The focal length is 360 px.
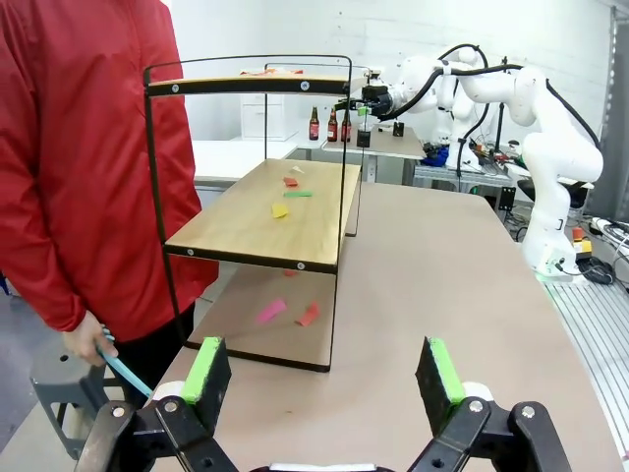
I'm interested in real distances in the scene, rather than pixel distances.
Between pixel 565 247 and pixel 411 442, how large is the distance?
34.19 inches

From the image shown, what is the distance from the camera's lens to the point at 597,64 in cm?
247.9

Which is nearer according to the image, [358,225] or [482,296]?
[482,296]

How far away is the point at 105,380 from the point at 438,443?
57.68 inches

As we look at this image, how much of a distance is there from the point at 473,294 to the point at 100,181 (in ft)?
2.153

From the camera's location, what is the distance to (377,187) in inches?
43.00

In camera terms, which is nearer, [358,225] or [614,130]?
[358,225]

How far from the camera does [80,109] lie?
0.423 metres

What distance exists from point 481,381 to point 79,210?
641mm

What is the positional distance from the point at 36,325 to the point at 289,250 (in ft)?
6.655

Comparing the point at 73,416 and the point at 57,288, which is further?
the point at 73,416

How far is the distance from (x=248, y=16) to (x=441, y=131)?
181.8cm

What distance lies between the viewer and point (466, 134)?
1.889 m

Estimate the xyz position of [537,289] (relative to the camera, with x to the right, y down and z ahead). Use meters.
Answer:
(0.429, 0.093, 0.608)

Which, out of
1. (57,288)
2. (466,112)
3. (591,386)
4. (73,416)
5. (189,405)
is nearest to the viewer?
(189,405)

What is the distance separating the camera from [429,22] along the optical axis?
2.626 metres

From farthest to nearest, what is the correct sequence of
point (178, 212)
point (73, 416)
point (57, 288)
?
point (73, 416) → point (178, 212) → point (57, 288)

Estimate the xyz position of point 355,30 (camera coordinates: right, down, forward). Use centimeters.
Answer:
(31.8, -186.0, 275.6)

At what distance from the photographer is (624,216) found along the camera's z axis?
3.199 meters

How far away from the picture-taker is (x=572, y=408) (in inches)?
13.84

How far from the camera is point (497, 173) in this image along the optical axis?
1928mm

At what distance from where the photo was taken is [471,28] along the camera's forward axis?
8.477 ft

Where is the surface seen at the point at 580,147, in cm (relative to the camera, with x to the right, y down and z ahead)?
(68.6, -24.8, 73.6)
